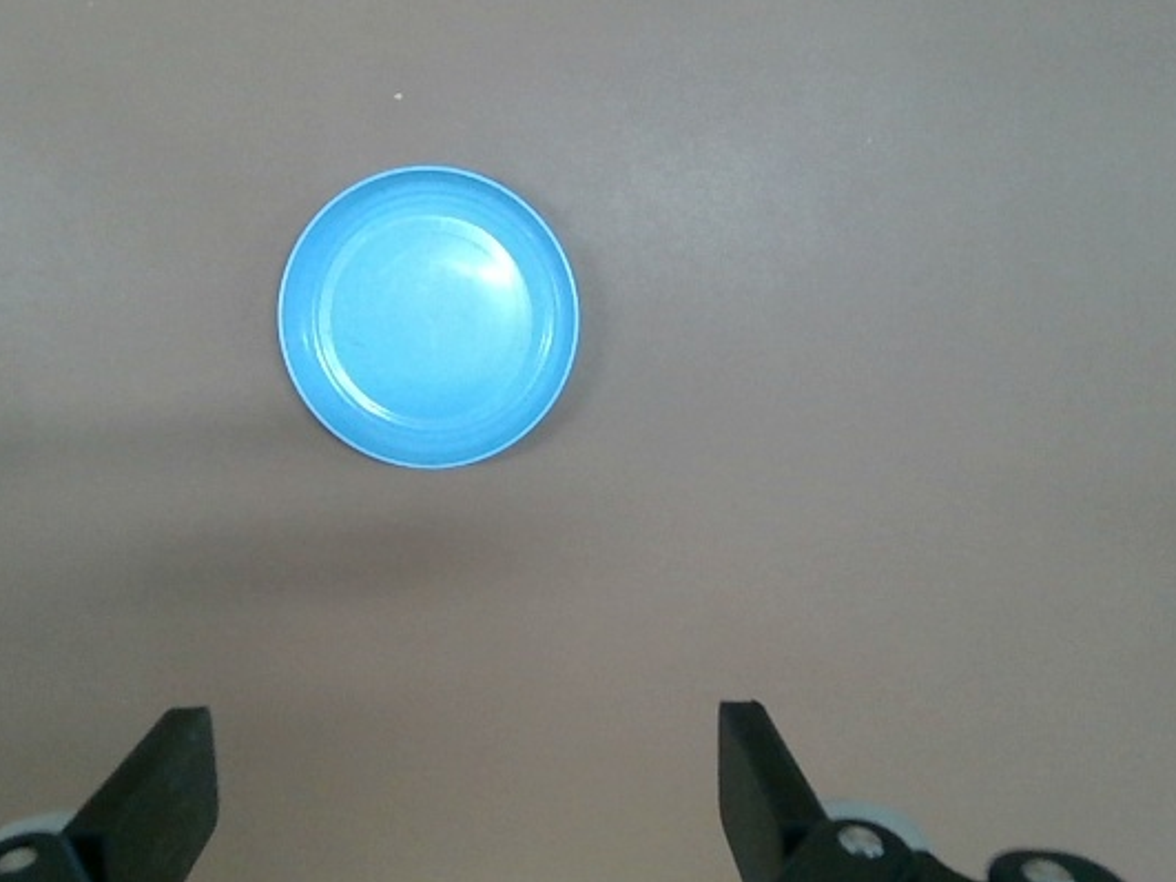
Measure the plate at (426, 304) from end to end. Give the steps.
Physical size ≈ 19.9 cm
Edge pixels: (429, 167), (429, 466)
Size in pixels = 466 - 167 = 299 px
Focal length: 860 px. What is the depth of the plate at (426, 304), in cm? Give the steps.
Distance from the camera = focal length × physical size / size in pixels = 860 × 19.9 / 299 = 57.2 cm
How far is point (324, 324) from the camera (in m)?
0.58
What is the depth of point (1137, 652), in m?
0.62
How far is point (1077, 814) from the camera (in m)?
0.64
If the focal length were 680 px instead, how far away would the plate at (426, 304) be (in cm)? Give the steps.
Distance from the camera = focal length × physical size / size in pixels = 680 × 19.9 / 299 = 45.3 cm
